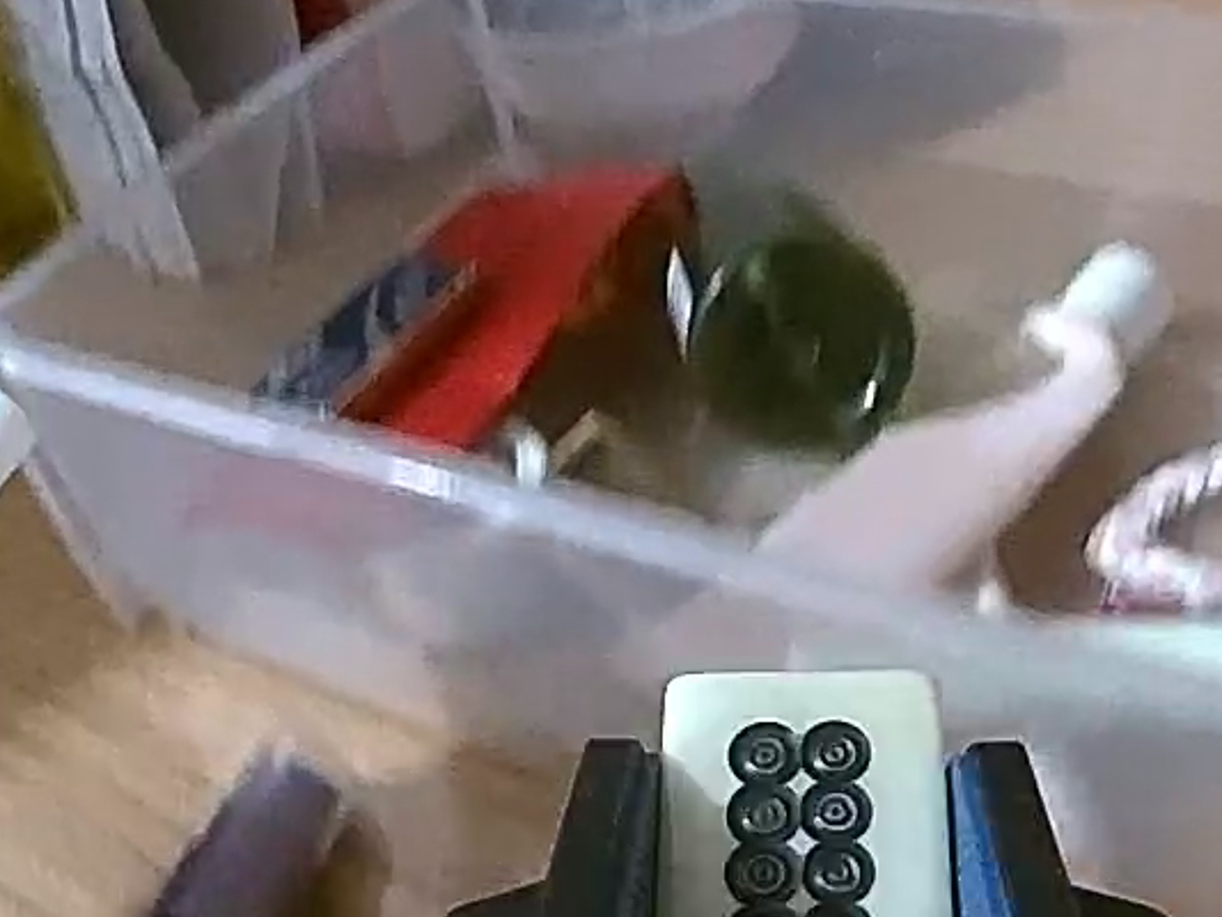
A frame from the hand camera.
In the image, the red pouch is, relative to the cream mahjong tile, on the left.
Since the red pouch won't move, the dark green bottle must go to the left in the image to meet it.
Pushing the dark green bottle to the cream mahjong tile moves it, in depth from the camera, closer
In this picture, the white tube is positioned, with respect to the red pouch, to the right.
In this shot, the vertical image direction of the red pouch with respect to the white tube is up.
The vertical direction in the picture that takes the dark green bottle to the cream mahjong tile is down.
